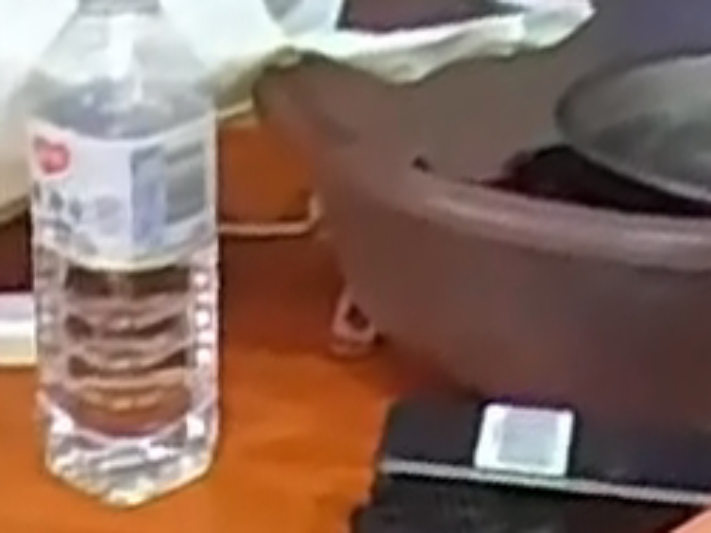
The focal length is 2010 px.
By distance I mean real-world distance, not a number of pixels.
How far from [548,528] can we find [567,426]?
60mm

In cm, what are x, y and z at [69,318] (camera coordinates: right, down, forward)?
(-10.7, 1.9, 74.7)

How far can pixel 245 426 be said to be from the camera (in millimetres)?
796

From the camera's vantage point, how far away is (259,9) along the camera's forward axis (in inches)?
30.22

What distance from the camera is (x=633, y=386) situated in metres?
0.794

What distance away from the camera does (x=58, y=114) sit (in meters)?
0.699

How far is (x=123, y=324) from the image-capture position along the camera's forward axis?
734 millimetres

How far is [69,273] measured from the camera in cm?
72.6

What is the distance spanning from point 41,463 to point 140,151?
15.2 cm

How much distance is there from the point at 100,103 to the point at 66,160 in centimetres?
3.6

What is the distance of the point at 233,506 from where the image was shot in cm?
75.7

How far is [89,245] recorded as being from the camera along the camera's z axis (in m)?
0.700

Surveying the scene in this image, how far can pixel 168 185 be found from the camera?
0.697 metres

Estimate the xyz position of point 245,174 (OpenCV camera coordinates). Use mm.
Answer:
(-50, -42, 919)

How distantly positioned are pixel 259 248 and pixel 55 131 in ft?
0.901

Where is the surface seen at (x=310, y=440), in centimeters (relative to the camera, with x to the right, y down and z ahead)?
(-1.8, 6.9, 79.5)
